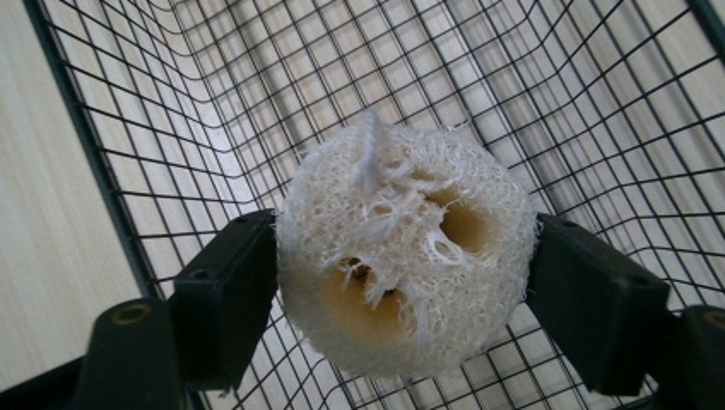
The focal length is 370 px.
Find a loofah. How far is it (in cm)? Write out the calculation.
Position in the image: (406, 221)
Opposite edges: (277, 219), (523, 286)
Apparent span = √((523 − 277)² + (286 − 219)²) = 255 px
True span ≈ 5.1 cm
Depth = focal length × true span ÷ apparent span = 370 × 5.1 ÷ 255 = 7.4 cm
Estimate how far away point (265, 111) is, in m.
0.174
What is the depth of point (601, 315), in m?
0.066
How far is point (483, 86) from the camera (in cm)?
16.0
